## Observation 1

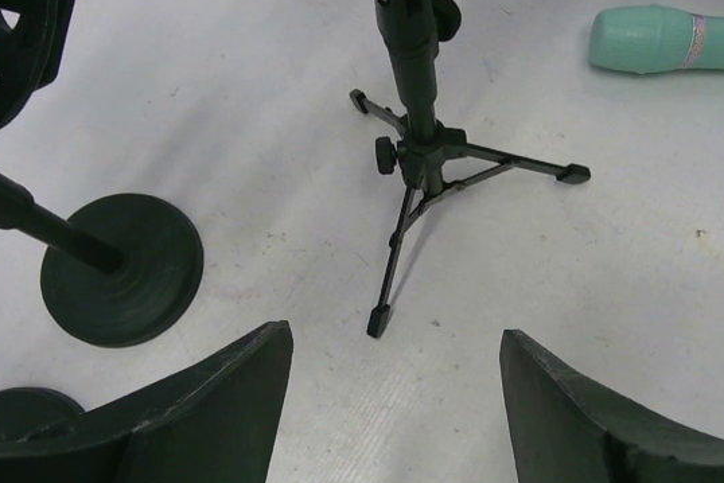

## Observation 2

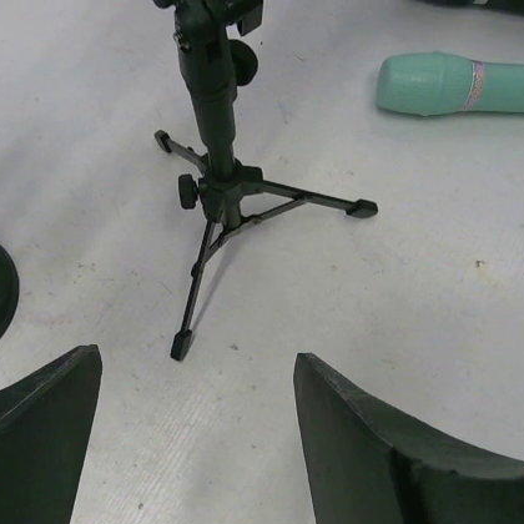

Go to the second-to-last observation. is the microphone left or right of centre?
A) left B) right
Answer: B) right
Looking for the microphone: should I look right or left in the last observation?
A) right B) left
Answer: A) right
